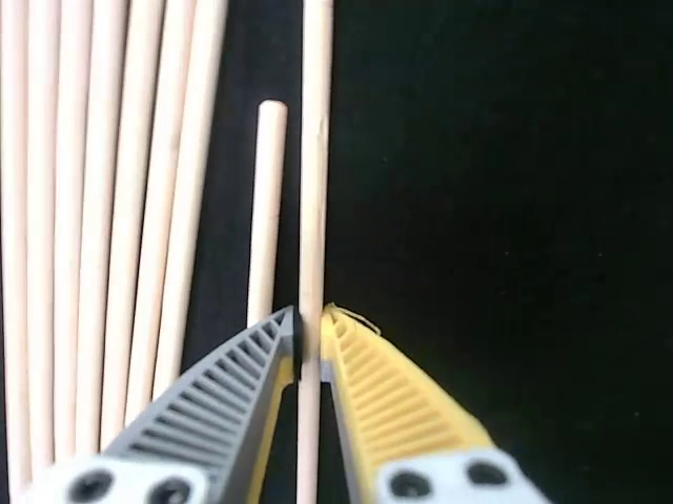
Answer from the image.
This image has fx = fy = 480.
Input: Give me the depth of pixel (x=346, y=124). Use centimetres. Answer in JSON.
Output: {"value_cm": 13}
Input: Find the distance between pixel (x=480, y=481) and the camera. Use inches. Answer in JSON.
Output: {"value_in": 3}
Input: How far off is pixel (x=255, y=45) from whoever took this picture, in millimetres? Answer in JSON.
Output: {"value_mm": 128}
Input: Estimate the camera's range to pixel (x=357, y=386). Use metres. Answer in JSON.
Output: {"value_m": 0.10}
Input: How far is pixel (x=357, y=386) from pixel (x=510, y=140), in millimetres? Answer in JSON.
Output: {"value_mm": 77}
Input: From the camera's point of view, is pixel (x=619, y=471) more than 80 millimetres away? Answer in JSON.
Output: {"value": true}
